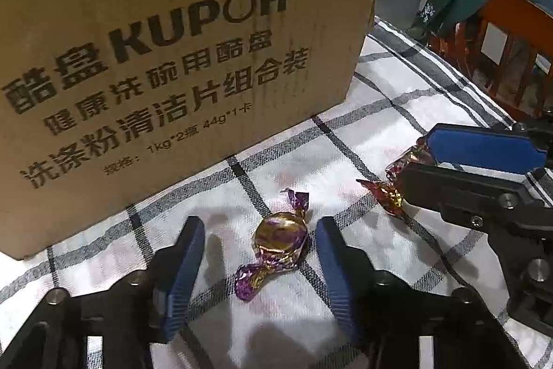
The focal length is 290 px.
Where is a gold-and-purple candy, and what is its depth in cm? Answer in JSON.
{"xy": [280, 238], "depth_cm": 11.8}
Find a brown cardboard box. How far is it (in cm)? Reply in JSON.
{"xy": [144, 6], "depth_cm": 7.2}
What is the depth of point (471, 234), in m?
0.128
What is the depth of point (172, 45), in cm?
8.8
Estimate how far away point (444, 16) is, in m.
0.329
